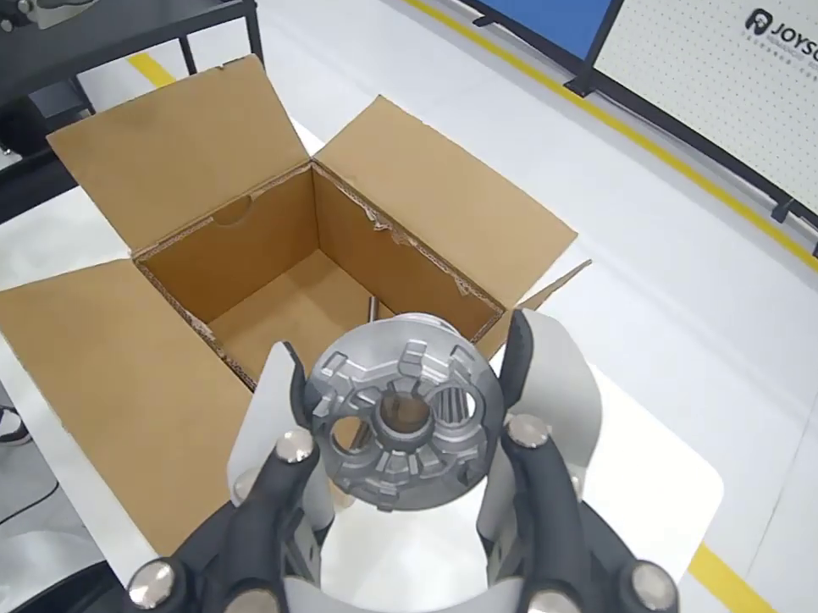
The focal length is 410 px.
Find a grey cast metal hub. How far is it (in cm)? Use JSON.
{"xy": [423, 394], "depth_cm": 10.6}
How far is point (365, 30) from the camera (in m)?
2.085
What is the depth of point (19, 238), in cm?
56.0
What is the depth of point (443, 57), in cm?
207.3
